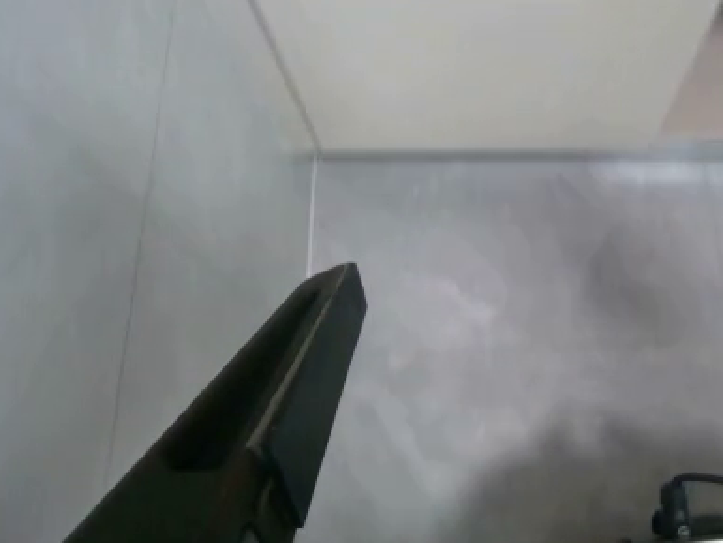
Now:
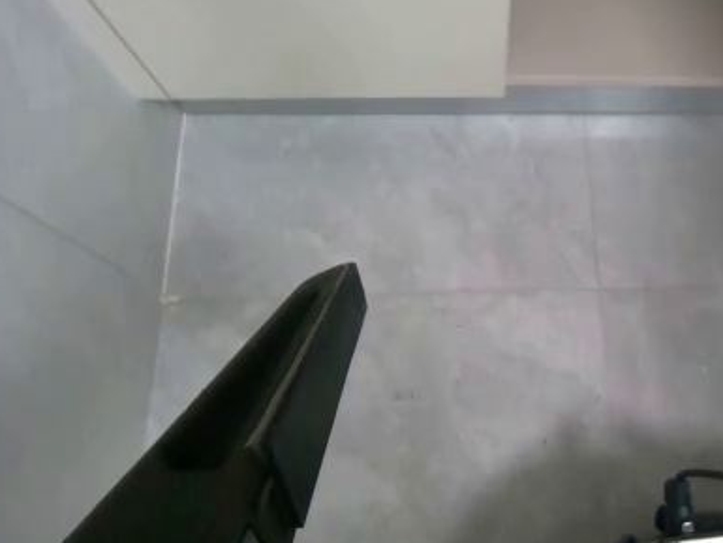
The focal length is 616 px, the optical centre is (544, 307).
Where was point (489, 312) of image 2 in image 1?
[626, 361]
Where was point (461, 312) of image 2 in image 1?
[599, 361]
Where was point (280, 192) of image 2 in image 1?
[412, 239]
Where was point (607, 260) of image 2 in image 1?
out of view
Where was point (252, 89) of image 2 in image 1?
[406, 141]
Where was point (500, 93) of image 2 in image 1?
[646, 144]
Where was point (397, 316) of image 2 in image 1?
[536, 365]
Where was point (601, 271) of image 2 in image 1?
out of view
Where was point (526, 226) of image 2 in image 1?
[658, 274]
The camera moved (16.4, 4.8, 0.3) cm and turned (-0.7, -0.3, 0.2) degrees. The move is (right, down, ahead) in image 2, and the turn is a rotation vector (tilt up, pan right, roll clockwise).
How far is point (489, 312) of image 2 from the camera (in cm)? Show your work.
Match in image 1: (626, 361)
Lens distortion: small
Without the rotation = (626, 361) rotated by (0.7, 0.3, -0.2) degrees = (629, 353)
Disparity in x = 629 - 489 = 140 px
Pixels from centre = 629 - 544 = 85 px
Depth = (focal length × move right - pixels from centre × move ahead) / disparity = (616 × 16.4 - 85 × 0.3) / 140 = (10102.4 - 25.5) / 140 = 10076.9 / 140 = 72.0 cm
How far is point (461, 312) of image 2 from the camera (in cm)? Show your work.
Match in image 1: (599, 361)
Lens distortion: small
Without the rotation = (599, 361) rotated by (0.7, 0.3, -0.2) degrees = (602, 353)
Disparity in x = 602 - 461 = 141 px
Pixels from centre = 602 - 544 = 58 px
Depth = (focal length × move right - pixels from centre × move ahead) / disparity = (616 × 16.4 - 58 × 0.3) / 141 = (10102.4 - 17.4) / 141 = 10085 / 141 = 71.5 cm
